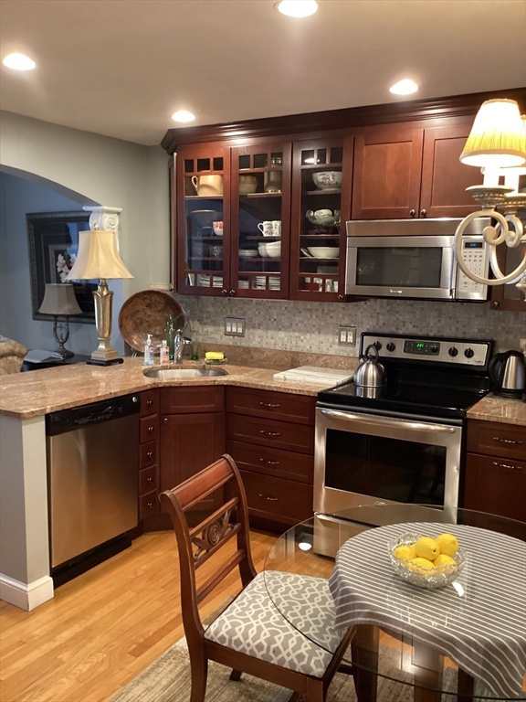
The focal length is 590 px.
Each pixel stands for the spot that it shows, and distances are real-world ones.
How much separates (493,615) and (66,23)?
90.1 inches

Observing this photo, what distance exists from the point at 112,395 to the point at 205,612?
1.13 m

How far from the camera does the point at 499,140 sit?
1.21 m

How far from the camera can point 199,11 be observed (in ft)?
6.47

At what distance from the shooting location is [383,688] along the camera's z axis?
2.15m

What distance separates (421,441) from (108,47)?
2163 mm

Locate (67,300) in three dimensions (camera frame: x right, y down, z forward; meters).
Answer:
(-1.76, -0.46, 5.32)

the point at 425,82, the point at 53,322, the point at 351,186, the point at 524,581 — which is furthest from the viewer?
the point at 53,322

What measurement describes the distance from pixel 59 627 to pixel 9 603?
0.34 meters

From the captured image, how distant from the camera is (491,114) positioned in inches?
49.3

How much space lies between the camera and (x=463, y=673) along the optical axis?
1.33 meters

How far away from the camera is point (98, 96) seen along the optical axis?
2979mm

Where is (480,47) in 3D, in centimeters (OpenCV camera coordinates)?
(83, -116, 225)

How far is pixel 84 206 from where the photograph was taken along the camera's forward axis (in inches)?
159

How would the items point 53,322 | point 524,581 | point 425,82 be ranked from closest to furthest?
1. point 524,581
2. point 425,82
3. point 53,322

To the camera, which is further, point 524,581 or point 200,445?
point 200,445

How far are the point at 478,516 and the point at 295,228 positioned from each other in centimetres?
195

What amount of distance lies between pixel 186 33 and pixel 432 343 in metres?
2.02

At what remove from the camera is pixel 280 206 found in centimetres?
347

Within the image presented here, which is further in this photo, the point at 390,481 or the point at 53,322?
the point at 53,322

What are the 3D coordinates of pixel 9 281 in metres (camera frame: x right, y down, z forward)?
(-2.58, -0.71, 6.02)

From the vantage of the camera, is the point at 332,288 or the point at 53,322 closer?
the point at 332,288

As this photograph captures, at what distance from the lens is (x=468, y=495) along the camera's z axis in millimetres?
2729
